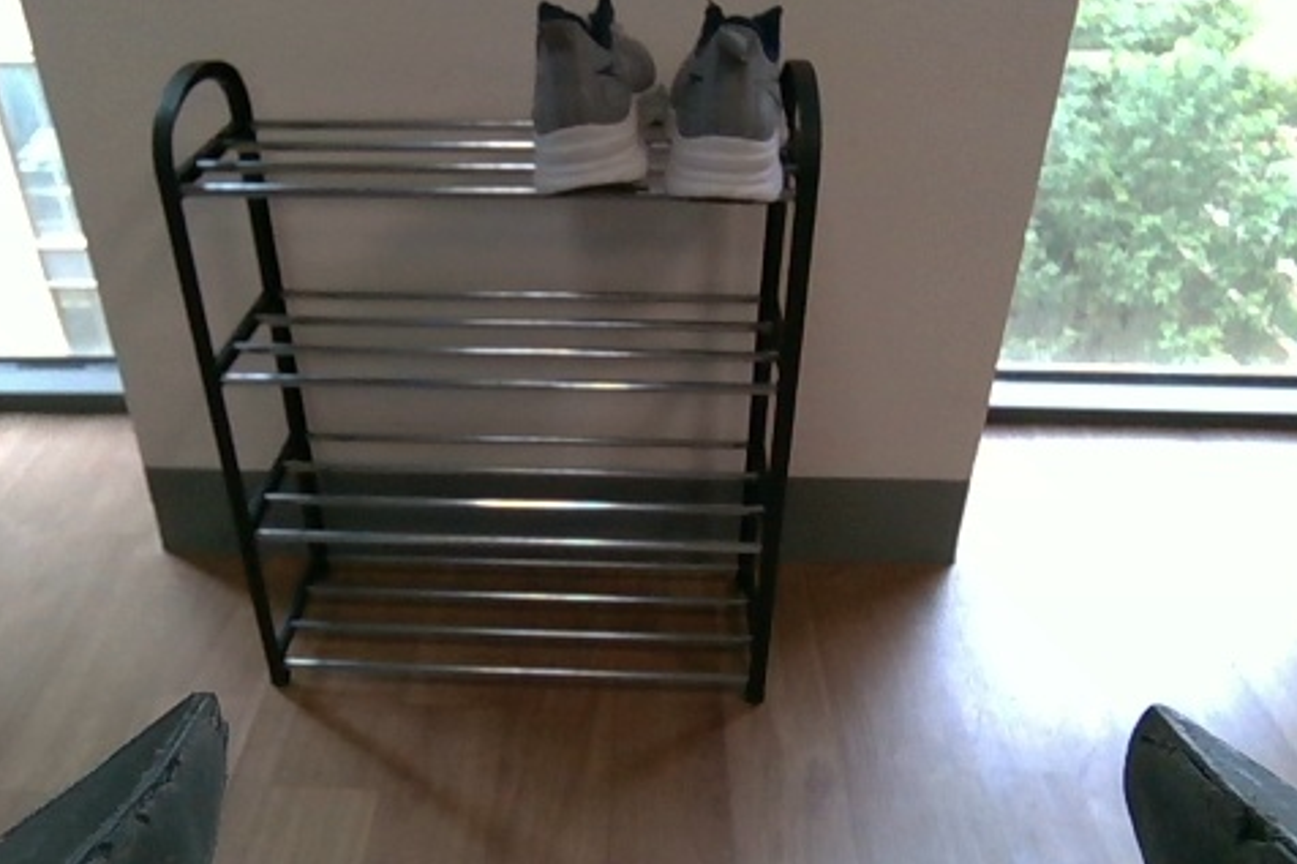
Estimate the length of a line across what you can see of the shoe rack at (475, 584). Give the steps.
True span ~ 52.4 cm
Edge pixels: (486, 121), (486, 677)
Span in the image = 677 - 121 = 556 px
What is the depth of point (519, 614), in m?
1.134
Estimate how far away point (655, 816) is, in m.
0.926
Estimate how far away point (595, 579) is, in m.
1.181
